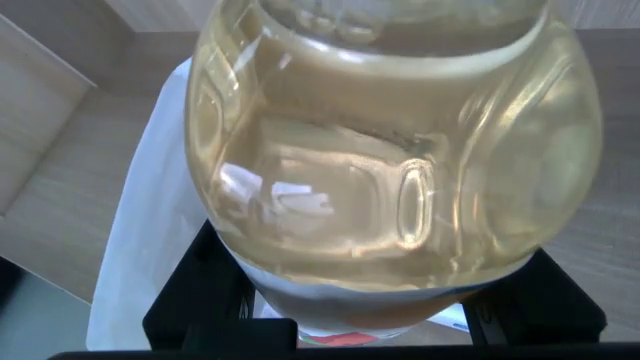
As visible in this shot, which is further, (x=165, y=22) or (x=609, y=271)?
(x=165, y=22)

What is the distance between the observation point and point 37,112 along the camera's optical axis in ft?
1.909

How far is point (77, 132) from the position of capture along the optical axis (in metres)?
0.591

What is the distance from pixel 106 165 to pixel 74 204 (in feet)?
0.245

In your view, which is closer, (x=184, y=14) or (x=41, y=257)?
(x=41, y=257)

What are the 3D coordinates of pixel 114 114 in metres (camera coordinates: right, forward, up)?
(-0.365, 0.583, 0.114)

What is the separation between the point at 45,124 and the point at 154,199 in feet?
1.438

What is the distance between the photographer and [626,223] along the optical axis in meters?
0.286

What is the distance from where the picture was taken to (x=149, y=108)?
22.02 inches

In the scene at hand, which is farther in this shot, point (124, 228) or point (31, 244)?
point (31, 244)

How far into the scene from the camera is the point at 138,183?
12.70 inches

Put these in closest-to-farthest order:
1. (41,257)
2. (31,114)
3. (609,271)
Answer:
(609,271)
(41,257)
(31,114)

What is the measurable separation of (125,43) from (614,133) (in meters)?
0.804

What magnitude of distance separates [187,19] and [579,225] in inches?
25.52

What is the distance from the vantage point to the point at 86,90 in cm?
64.0

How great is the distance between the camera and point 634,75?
341 millimetres

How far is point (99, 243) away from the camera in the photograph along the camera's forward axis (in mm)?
452

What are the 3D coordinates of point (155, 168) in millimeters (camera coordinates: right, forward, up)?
(-168, 337, 10)

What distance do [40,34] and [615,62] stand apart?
2.675 feet

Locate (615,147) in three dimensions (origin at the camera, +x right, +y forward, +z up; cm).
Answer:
(28.9, 31.5, 3.0)

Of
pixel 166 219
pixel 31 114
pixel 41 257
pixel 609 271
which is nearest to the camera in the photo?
pixel 609 271

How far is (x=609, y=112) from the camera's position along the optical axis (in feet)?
1.088

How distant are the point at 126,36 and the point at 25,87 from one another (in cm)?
20.3
